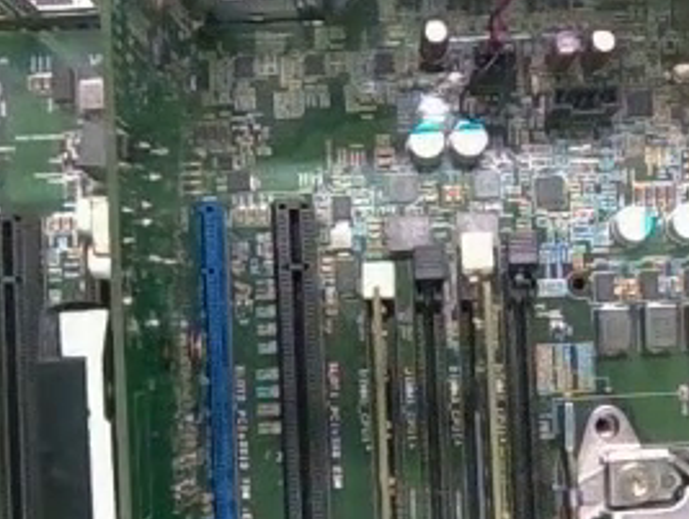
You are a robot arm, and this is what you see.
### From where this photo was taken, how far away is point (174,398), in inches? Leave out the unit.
7.5

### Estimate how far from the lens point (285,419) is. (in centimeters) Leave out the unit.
22.8

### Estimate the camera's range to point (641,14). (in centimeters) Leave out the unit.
23.1

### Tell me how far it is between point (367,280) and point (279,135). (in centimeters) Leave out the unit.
4.4

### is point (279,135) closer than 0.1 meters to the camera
no

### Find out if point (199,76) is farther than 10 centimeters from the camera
yes

